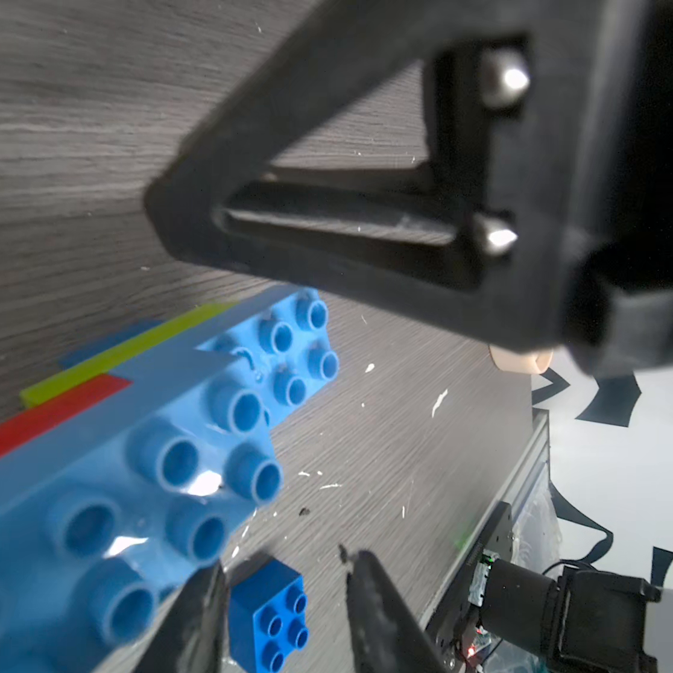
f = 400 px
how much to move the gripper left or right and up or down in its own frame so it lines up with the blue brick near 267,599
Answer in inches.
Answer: 0.2 in left, then 3.3 in down
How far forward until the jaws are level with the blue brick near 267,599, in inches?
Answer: about 2.0 in
